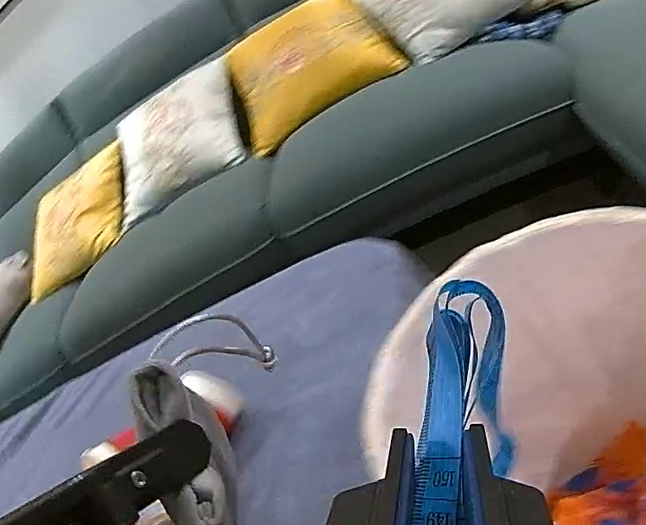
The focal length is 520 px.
Q: What distance separates the point at x=375, y=141 from the camera? Answer in a sentence.
A: As far as I can tell, the point at x=375, y=141 is 1.060 m from the camera.
Q: Distance to the point at x=286, y=156 exceeds distance to the point at x=505, y=270 by how much? Answer in a sentence.
A: The point at x=286, y=156 is more remote from the camera than the point at x=505, y=270 by 0.880 m.
Q: The point at x=286, y=156 from the point at x=158, y=463, distance? Answer in a sentence.
A: The point at x=286, y=156 and the point at x=158, y=463 sit about 1.116 m from each other.
Q: Farther one, the point at x=10, y=375 or the point at x=158, y=463? Answer in a sentence.
A: Between the point at x=10, y=375 and the point at x=158, y=463, the more distant from the lens is the point at x=10, y=375.
Q: Measured from the camera, is the point at x=269, y=31 farther than the point at x=503, y=83?
A: Yep
Q: If you stretched a string from the point at x=10, y=375 straight to the point at x=269, y=31, how long would it be? Answer in a sentence.
A: distance from the point at x=10, y=375 to the point at x=269, y=31 is roughly 1.242 m
